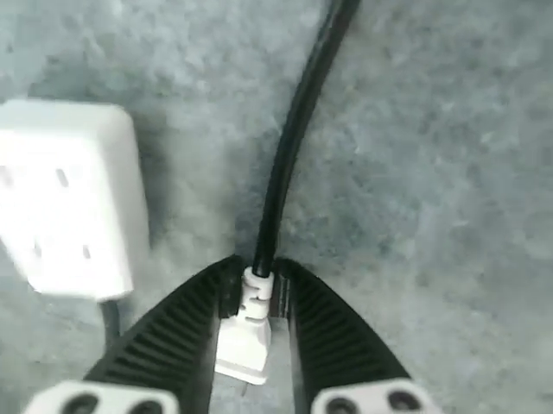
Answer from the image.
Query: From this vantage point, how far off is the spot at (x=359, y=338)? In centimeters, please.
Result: Approximately 9.3 centimeters.
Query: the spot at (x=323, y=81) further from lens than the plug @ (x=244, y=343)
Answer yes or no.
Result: No.
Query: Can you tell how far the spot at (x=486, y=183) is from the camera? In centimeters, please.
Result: Approximately 11.3 centimeters.
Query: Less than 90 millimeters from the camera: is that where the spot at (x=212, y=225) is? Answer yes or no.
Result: No.
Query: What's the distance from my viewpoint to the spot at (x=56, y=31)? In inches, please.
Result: Approximately 3.8 inches.
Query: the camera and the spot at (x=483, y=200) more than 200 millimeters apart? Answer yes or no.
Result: No.
